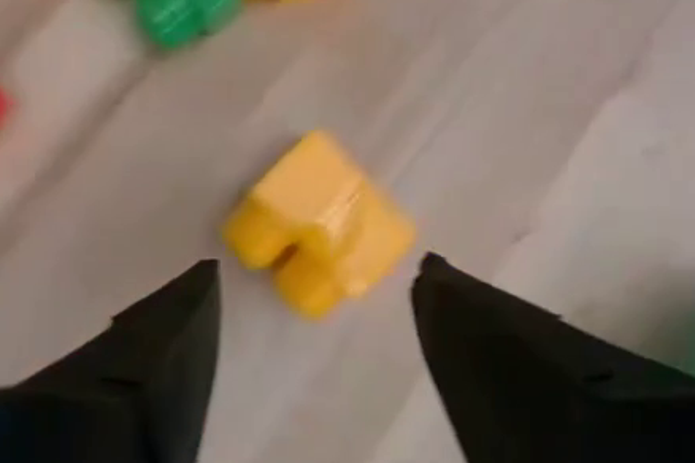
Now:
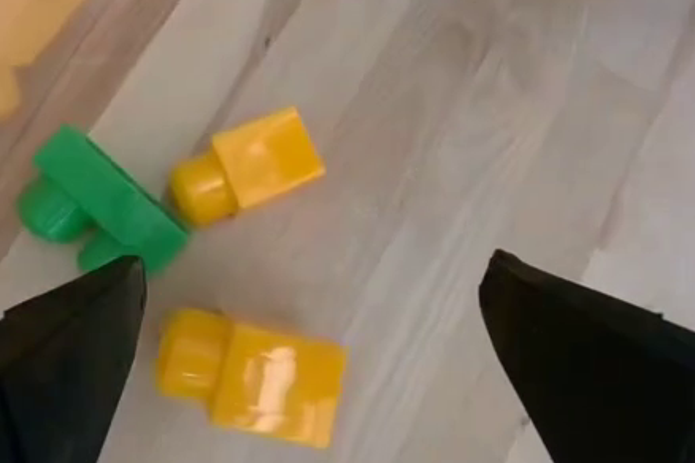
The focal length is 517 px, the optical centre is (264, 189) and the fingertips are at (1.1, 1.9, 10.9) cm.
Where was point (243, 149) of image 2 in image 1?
out of view
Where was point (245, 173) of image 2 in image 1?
out of view
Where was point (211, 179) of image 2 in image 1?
out of view
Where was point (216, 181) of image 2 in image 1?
out of view
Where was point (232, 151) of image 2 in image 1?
out of view
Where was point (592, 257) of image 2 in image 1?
[612, 100]
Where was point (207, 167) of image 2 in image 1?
out of view
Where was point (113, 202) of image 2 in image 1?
out of view
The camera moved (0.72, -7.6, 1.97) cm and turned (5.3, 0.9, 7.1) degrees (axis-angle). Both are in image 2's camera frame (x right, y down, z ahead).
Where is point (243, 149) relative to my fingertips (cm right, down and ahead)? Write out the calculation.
In image 1: out of view, so can't triangulate
Depth by eye ≈ 20.1 cm
Right of the camera = (x − centre x) × depth ÷ focal length = (243 − 264) × 20.1 ÷ 517 = -0.8 cm
Down from the camera = (y − centre y) × depth ÷ focal length = (149 − 189) × 20.1 ÷ 517 = -1.6 cm
From the fingertips = (right, down, depth) − fingertips = (-0.8, -1.6, 20.1) − (1.1, 1.9, 10.9) = (-1.9, -3.5, 9.2) cm
Would the fingertips close on that exact spot? no
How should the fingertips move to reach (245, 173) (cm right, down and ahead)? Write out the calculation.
In image 1: out of view, so can't triangulate
Depth by eye ≈ 20.0 cm
Right of the camera = (x − centre x) × depth ÷ focal length = (245 − 264) × 20.0 ÷ 517 = -0.7 cm
Down from the camera = (y − centre y) × depth ÷ focal length = (173 − 189) × 20.0 ÷ 517 = -0.6 cm
From the fingertips = (right, down, depth) − fingertips = (-0.7, -0.6, 20.0) − (1.1, 1.9, 10.9) = (-1.8, -2.5, 9.1) cm
Would the fingertips close on that exact spot? no
